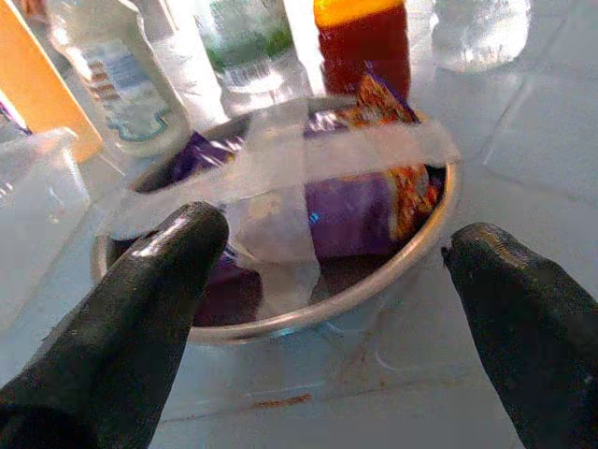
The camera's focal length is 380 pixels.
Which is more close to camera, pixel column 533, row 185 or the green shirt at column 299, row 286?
No green shirt in this image.
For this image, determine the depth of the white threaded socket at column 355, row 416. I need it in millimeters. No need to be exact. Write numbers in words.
Not in view.
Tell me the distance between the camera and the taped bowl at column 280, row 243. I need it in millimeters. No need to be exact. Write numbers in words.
One hundred forty-two millimetres.
